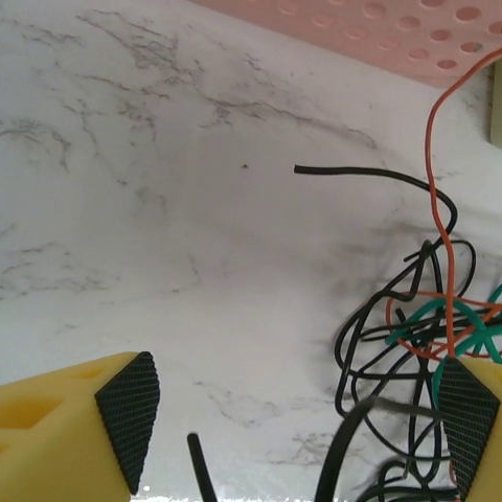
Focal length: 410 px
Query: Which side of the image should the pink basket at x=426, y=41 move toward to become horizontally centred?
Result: left
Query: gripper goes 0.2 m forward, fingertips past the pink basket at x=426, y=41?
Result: Yes.
